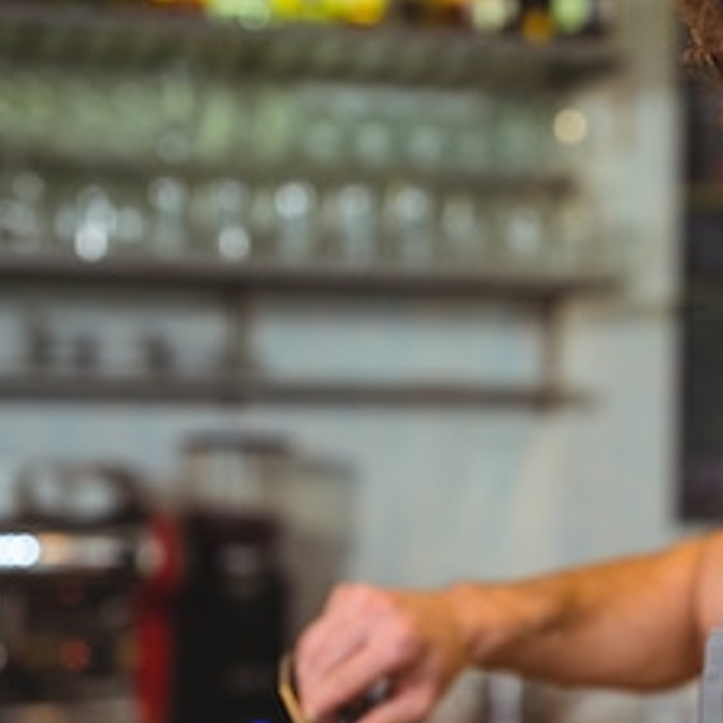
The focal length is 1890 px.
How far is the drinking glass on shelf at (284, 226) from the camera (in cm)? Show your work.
Endpoints: (290, 179), (290, 264)
Actual size ≈ 17.0 cm
Apparent size = 264 − 179 = 85 px
Depth = focal length × actual size ÷ apparent size = 1890 × 17.0 ÷ 85 = 378.0 cm
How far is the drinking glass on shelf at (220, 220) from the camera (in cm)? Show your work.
Endpoints: (224, 176), (224, 261)
Actual size ≈ 16.5 cm
Apparent size = 261 − 176 = 85 px
Depth = focal length × actual size ÷ apparent size = 1890 × 16.5 ÷ 85 = 366.9 cm
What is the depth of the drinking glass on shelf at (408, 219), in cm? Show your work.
Endpoints: (410, 183), (405, 265)
Actual size ≈ 16.6 cm
Apparent size = √((410 − 405)² + (265 − 183)²) = 82 px
Depth = focal length × actual size ÷ apparent size = 1890 × 16.6 ÷ 82 = 382.6 cm
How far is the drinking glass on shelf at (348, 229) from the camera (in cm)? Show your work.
Endpoints: (348, 183), (351, 266)
Actual size ≈ 16.6 cm
Apparent size = √((351 − 348)² + (266 − 183)²) = 83 px
Depth = focal length × actual size ÷ apparent size = 1890 × 16.6 ÷ 83 = 378.0 cm
